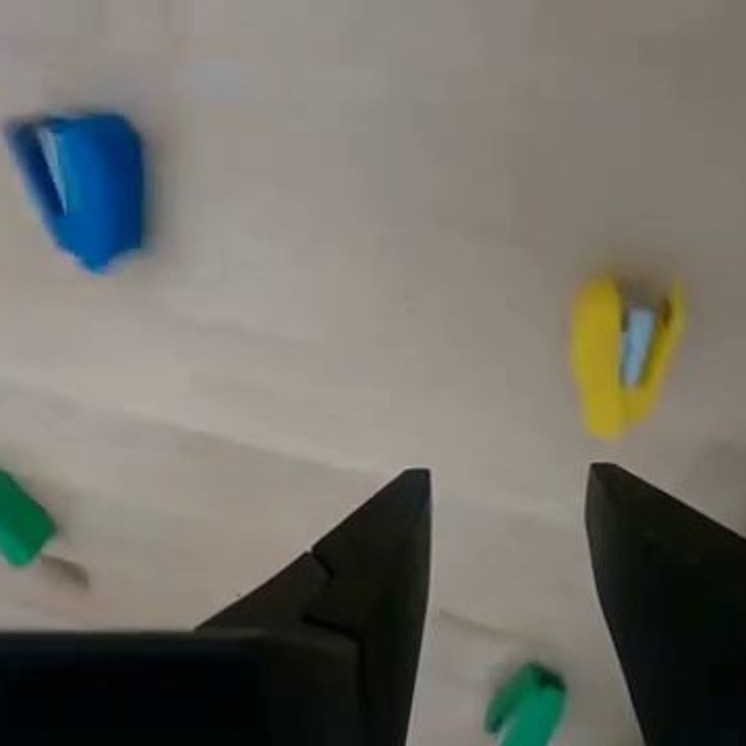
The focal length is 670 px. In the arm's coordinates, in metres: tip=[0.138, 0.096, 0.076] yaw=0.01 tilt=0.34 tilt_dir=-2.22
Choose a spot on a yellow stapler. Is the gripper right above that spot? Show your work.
Yellow stapler: at (624, 353)
Going straight down, the gripper lands at: (550, 272)
Gap right in the image ≈ 0.021 m
Gap up in the image ≈ -0.013 m
Image right, in the arm's axes = (cos(yaw), sin(yaw)) = (cos(0.01), sin(0.01)) = (1.000, 0.010)
Image up, in the arm's axes = (-sin(yaw), cos(yaw)) = (-0.010, 1.000)
Move = gap right · image right + gap up · image up = 0.021 · (1.000, 0.010) + (-0.013) · (-0.010, 1.000) = (0.021, -0.013) m
New position = tip + move = (0.138, 0.096) + (0.021, -0.013) = (0.159, 0.083) m
Distance to move = √(0.021² + (-0.013)²) = 0.025 m
Lined up (within 0.02 m)? 0.025 ≥ 0.02, so no
